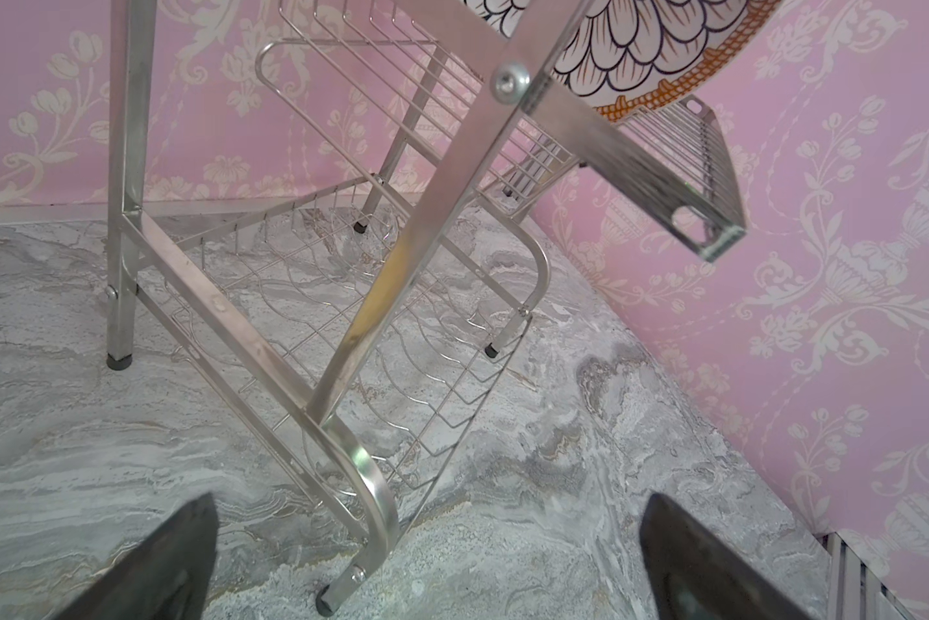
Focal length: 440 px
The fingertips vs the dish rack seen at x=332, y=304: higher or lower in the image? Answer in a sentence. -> In the image, the fingertips appear lower than the dish rack seen at x=332, y=304.
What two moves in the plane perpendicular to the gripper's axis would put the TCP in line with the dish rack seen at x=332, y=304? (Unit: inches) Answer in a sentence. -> To line the gripper up with the dish rack seen at x=332, y=304 in its own frame, it should move 4.0 inches to the left and 6.3 inches down.
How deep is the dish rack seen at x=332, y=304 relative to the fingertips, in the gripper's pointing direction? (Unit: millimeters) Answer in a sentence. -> Measured along the approach axis, the fingertips are short of the dish rack seen at x=332, y=304 by 353 millimeters.
